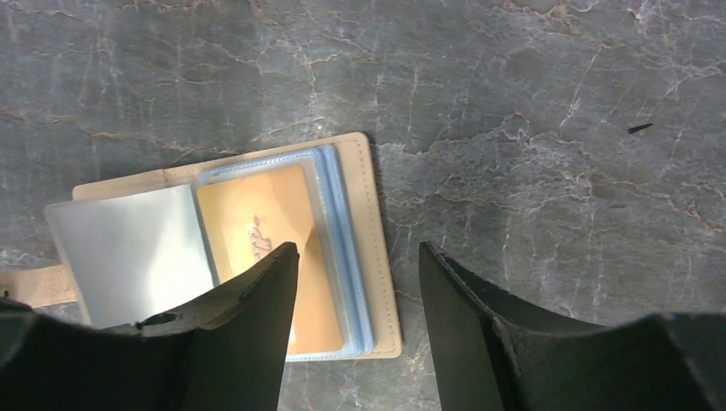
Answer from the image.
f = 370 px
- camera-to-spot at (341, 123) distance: 6.4 in
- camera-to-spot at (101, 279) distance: 6.6 in
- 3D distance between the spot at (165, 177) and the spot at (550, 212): 7.1 in
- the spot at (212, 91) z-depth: 6.8 in
